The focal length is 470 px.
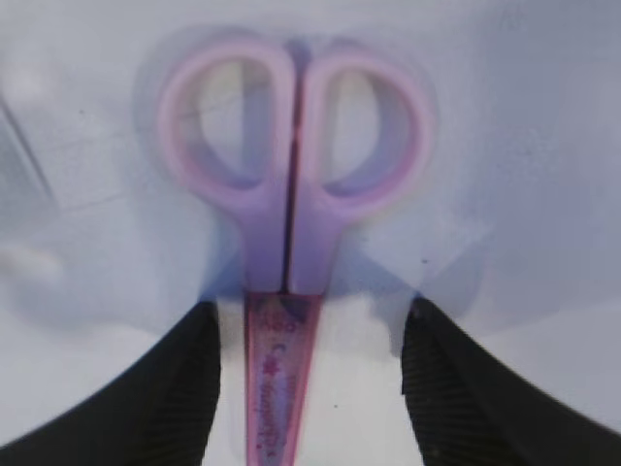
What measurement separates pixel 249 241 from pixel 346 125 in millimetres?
32

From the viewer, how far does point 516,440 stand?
0.064m

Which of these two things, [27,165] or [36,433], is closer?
[36,433]

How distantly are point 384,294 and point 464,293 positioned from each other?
0.063 feet

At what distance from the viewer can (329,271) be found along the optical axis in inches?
4.39

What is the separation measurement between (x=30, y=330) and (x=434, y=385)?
0.325ft

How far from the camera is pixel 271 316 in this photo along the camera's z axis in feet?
0.366

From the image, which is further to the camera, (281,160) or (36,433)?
(281,160)

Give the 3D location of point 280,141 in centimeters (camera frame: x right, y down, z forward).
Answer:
(-0.6, -1.5, 9.5)

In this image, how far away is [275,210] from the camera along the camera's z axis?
0.101 meters

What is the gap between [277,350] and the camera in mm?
116

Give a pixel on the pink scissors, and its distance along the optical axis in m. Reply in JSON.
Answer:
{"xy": [290, 243], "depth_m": 0.104}

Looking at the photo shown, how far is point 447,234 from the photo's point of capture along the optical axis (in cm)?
10.9

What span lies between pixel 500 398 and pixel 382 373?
0.054 metres

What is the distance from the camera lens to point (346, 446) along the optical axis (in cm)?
14.0

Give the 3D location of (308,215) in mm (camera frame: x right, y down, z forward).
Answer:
(-1, 0, 101)

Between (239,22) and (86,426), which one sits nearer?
(86,426)

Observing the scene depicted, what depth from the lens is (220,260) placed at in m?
0.112
